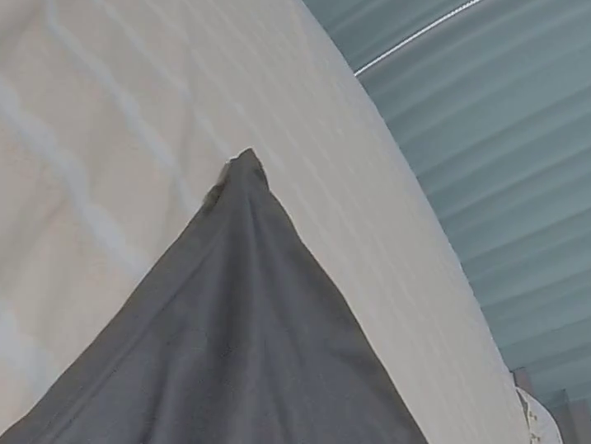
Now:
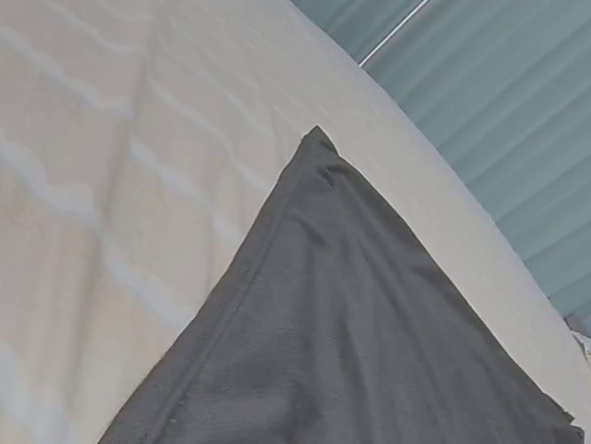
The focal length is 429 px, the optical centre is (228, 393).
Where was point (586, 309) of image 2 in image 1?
[538, 366]
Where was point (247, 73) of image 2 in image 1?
[178, 64]
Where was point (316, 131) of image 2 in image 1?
[247, 155]
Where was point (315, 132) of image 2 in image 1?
[246, 157]
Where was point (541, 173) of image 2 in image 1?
[522, 222]
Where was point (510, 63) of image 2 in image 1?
[516, 102]
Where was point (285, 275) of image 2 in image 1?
[88, 416]
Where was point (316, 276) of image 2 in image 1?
[150, 407]
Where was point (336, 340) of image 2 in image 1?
out of view
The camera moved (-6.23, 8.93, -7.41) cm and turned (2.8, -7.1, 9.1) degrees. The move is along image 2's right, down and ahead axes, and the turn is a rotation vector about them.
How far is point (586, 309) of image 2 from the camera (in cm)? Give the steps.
In image 1: (538, 366)
Lens distortion: too large to triangulate
Depth ≈ 149.1 cm
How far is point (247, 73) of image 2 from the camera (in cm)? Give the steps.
In image 1: (178, 64)
Lens distortion: too large to triangulate
Depth ≈ 37.7 cm
